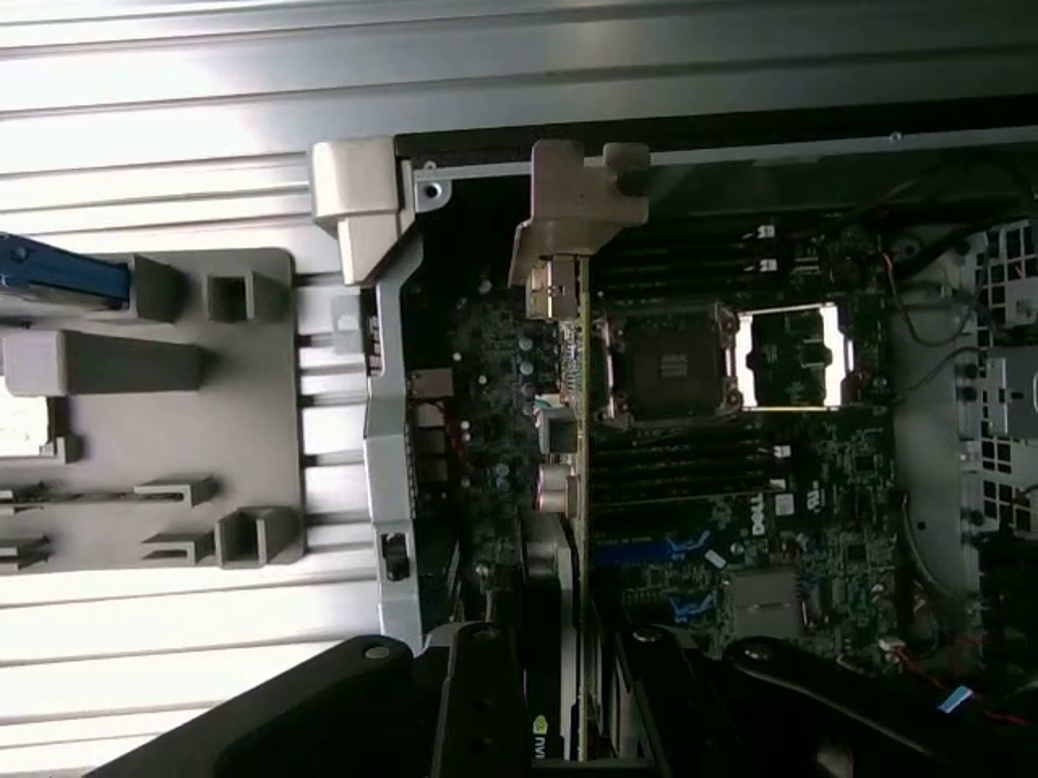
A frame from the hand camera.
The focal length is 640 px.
the grey block at <253, 535> est. width	5.6cm.
camera depth of the grey block at <253, 535>	40.6cm.
